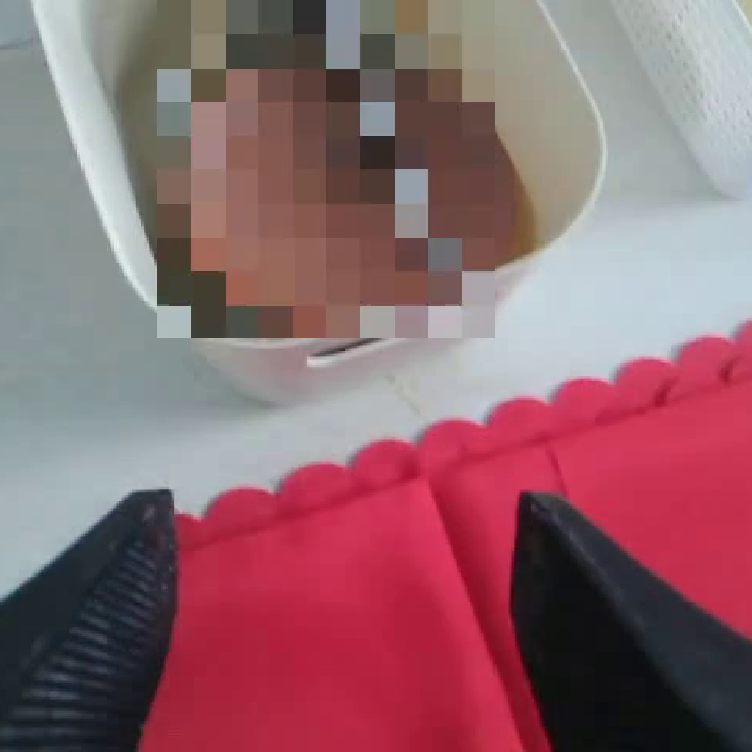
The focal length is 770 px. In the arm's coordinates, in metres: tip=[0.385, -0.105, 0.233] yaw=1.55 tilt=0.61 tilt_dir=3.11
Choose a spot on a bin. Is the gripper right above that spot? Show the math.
Bin: at (268, 365)
Spot straight below the gripper: (339, 540)
Gap right in the image: about -0.026 m
Gap up in the image: about 0.059 m
Image right, in the arm's axes = (cos(yaw), sin(yaw)) = (cos(1.55), sin(1.55)) = (0.021, 1.000)
Image up, in the arm's axes = (-sin(yaw), cos(yaw)) = (-1.000, 0.021)
Move = gap right * image right + gap up * image up = -0.026 * (0.021, 1.000) + 0.059 * (-1.000, 0.021) = (-0.060, -0.025) m
Target = tip + move = (0.385, -0.105) + (-0.060, -0.025) = (0.325, -0.130) m
Length of the move = sqrt((-0.060)^2 + (-0.025)^2) = 0.065 m
Lined up (within 0.02 m)? 0.065 >= 0.02, so no
